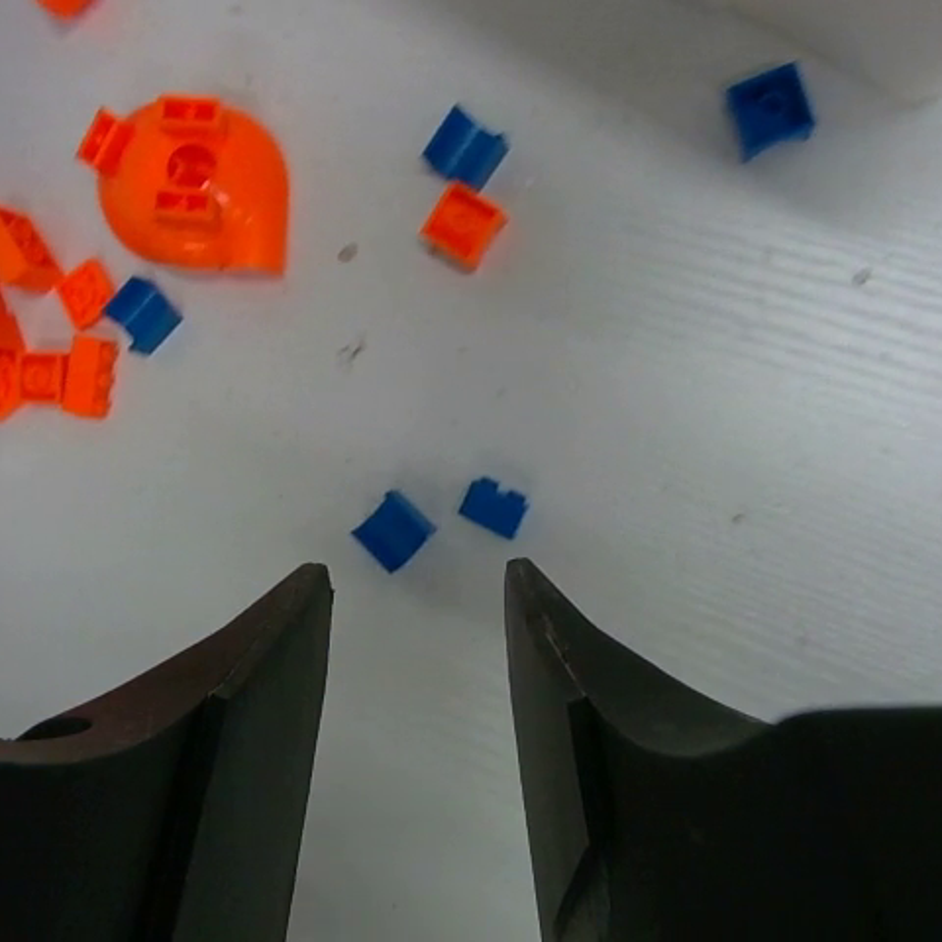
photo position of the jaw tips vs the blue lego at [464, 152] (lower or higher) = lower
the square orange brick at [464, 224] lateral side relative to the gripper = right
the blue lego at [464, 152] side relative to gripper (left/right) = right
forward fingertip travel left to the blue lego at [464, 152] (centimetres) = 10.9
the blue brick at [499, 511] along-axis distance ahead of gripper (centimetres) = 4.0
